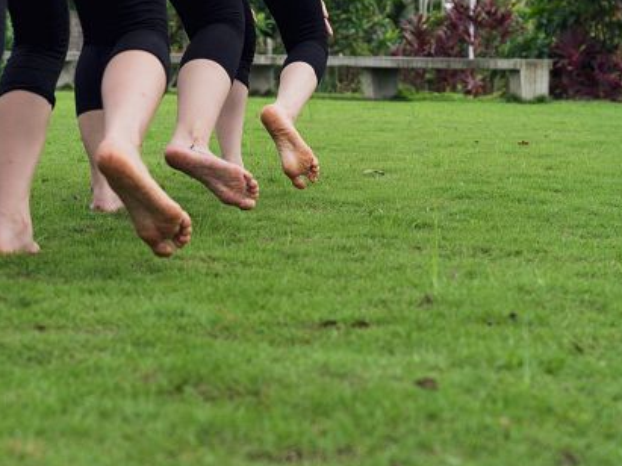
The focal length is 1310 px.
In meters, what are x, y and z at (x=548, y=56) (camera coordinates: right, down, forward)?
(3.08, -2.28, 17.07)

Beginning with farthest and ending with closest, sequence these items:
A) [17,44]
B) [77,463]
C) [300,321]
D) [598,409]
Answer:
[17,44] > [300,321] > [598,409] > [77,463]

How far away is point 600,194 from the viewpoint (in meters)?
5.13

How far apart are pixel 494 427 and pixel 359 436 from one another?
208 millimetres

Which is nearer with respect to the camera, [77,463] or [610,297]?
[77,463]

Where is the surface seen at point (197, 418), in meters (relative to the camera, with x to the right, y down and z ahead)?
(-0.17, 0.28, 1.96)

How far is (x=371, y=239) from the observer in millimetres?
3798

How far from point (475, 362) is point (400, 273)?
903mm

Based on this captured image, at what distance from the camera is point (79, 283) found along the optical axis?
3013 millimetres

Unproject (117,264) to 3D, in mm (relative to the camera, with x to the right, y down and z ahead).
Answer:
(-490, 78, 3288)

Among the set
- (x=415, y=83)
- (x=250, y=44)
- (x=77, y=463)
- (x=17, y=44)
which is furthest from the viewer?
(x=415, y=83)

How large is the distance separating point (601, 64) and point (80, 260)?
13.7 meters

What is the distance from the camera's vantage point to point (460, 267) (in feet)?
11.0

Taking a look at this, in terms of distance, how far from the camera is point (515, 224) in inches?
164

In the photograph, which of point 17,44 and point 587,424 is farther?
point 17,44

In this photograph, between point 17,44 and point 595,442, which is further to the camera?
point 17,44

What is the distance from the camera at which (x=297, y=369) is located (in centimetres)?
224

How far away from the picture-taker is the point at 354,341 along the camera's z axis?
2487mm

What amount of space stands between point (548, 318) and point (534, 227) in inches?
55.3

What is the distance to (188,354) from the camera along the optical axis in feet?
7.64

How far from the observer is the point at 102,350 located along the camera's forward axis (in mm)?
2398

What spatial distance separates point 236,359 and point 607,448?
0.69 m

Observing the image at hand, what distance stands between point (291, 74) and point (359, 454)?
2.87m
